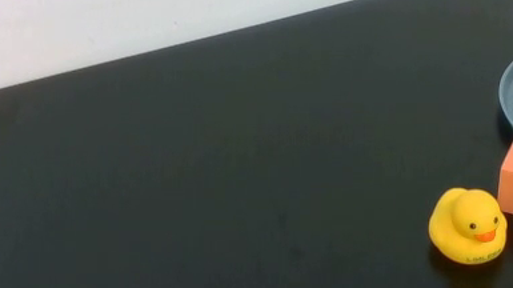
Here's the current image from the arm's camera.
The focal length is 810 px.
Operator: Determine whether the yellow duck seen at (468, 227) is narrower than 9.5 centimetres.
Robot: yes
